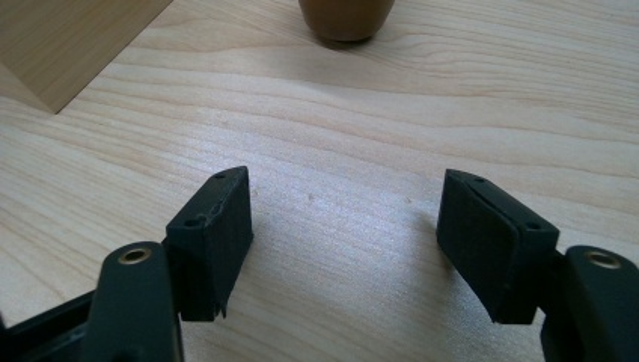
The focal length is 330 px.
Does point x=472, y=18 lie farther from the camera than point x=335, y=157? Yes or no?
yes
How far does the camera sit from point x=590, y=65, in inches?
5.7
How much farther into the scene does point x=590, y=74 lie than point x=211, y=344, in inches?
2.1
